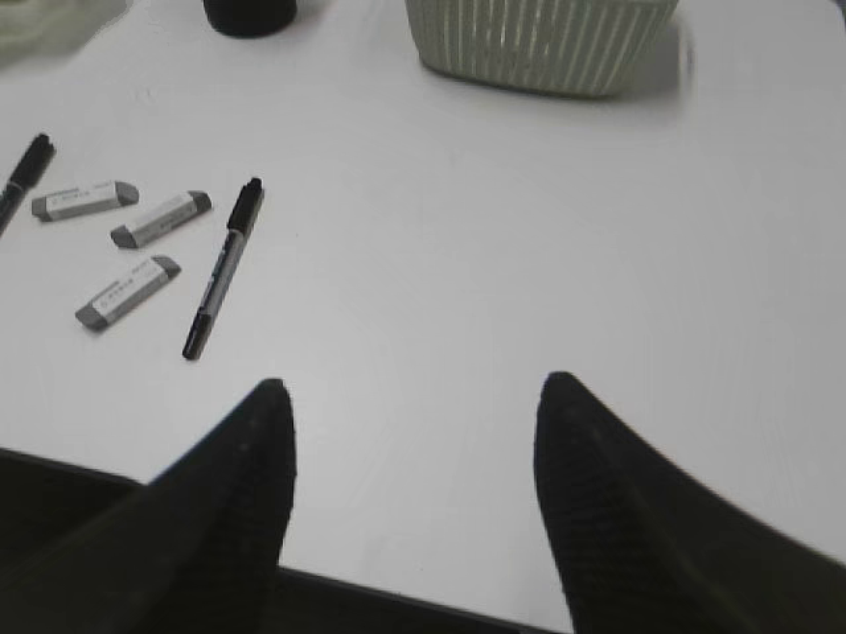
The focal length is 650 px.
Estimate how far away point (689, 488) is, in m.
0.083
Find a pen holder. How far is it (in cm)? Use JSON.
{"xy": [559, 46], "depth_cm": 46.9}
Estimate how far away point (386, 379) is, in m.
0.369
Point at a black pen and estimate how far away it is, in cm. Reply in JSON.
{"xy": [245, 211], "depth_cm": 42.7}
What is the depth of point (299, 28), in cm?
55.3
